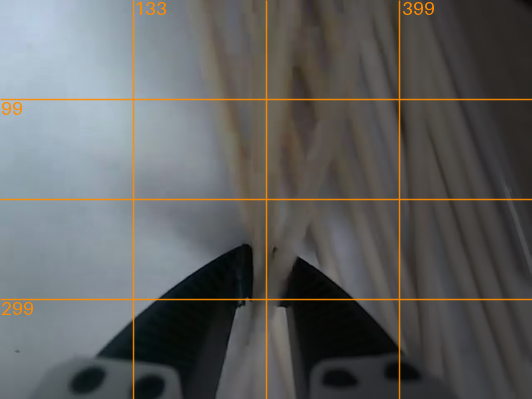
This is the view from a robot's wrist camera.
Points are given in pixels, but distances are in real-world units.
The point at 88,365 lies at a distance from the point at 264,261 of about 6.4 centimeters.
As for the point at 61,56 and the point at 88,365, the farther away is the point at 61,56.
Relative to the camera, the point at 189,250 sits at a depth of 12.2 centimeters.
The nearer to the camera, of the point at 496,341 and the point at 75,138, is the point at 75,138.
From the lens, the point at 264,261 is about 12.7 centimeters away.
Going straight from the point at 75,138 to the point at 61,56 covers 2.3 centimeters.
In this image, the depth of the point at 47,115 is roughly 11.0 centimeters.
